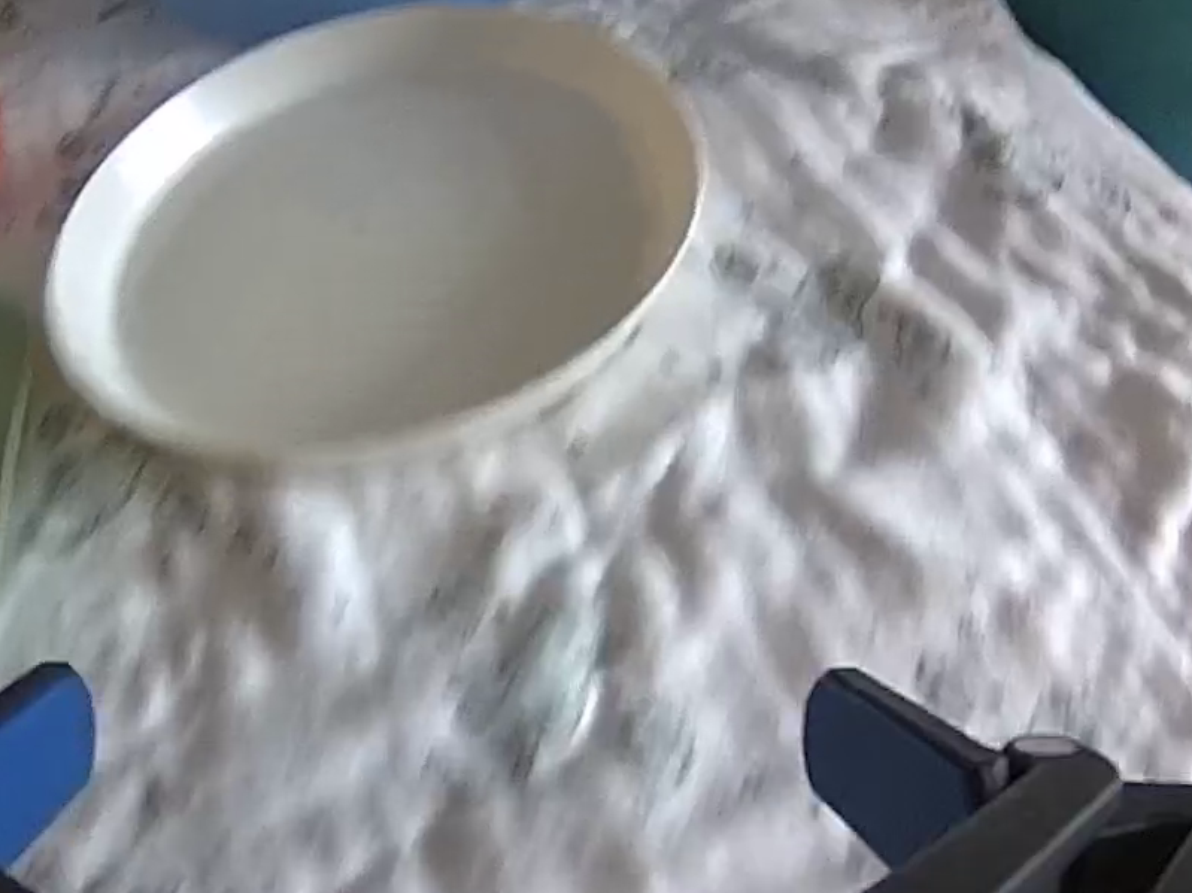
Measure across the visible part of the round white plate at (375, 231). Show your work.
Physical size ≈ 18.8 cm
Edges: (44, 317), (704, 159)
Apparent size = √((704 - 44)² + (317 - 159)²) = 679 px
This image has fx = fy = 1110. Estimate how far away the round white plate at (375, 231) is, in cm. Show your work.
Distance = focal length · physical size / apparent size = 1110 · 18.8 / 679 = 30.7 cm
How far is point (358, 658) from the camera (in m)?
0.231
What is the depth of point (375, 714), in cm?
22.2
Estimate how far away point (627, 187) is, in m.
0.311
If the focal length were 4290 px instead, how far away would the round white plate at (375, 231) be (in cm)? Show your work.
Distance = focal length · physical size / apparent size = 4290 · 18.8 / 679 = 118.8 cm
